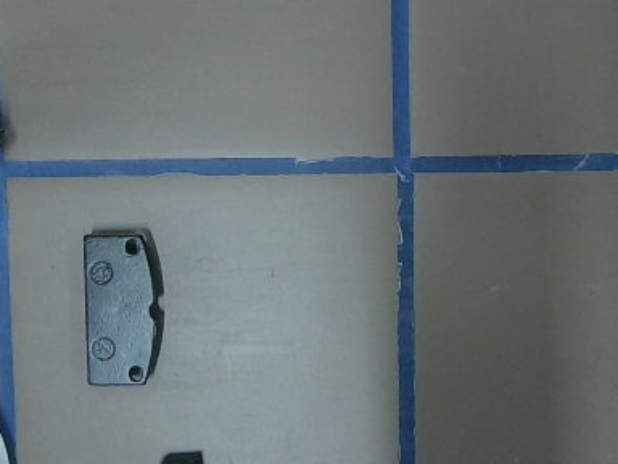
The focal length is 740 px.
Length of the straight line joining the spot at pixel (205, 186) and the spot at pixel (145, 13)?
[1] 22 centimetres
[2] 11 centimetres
2
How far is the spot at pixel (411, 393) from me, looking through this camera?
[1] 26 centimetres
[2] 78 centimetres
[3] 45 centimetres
3
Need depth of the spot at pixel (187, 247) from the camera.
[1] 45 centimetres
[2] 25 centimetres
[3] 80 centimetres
1
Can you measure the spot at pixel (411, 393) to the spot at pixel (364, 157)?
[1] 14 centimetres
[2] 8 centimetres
1
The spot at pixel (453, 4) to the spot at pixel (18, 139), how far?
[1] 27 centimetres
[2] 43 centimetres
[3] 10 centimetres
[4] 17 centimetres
1
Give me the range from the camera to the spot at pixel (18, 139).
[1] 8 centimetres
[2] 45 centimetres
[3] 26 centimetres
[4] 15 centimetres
2
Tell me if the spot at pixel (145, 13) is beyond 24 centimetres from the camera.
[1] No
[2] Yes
2
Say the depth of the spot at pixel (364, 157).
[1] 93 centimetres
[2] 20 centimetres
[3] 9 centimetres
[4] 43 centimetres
4
